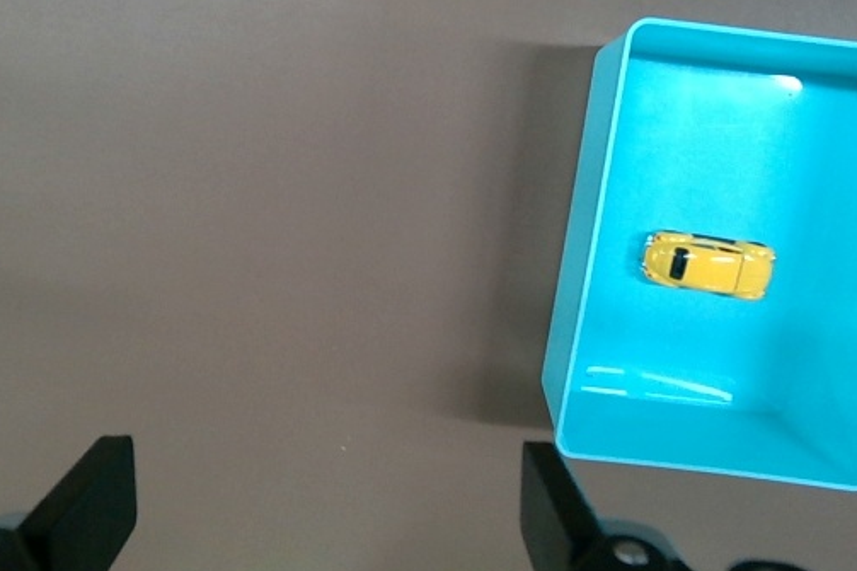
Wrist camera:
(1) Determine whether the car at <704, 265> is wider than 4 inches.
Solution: no
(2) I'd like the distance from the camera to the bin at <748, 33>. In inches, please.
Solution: Close to 17.2 inches.
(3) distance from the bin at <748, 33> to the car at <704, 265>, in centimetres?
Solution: Somewhere around 19.1 centimetres.
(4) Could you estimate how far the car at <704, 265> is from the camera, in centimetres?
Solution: The depth is 53.5 centimetres.
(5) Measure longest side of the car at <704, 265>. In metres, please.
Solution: Around 0.104 metres, longest side.
